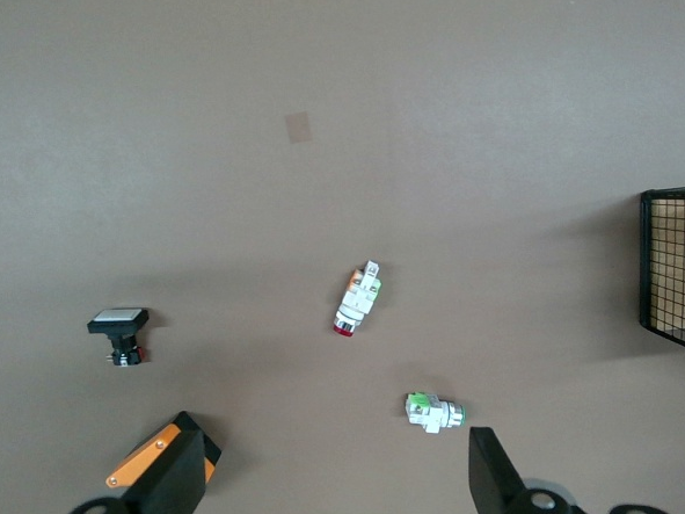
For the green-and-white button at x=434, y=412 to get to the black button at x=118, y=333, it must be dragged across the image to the left.
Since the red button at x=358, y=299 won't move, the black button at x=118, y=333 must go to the right in the image to meet it.
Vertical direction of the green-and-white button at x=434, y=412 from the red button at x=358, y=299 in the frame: down
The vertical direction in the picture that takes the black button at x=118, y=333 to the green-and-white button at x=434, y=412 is down.
